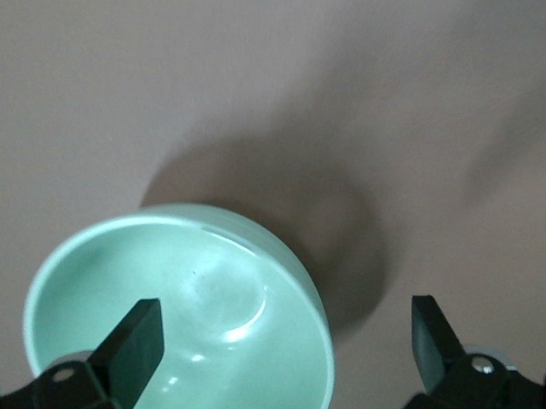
Camera view: the green bowl at pixel (247, 337) left or right of the gripper?
left
on the wrist cam picture how far up or down is the green bowl at pixel (247, 337) from where the fingers aim
[centimetres] Number only. Use signs: + is up.
-4.6
How far forward must the end effector still travel before its fingertips come level with the green bowl at pixel (247, 337) in centimetres? Number only.
5.2
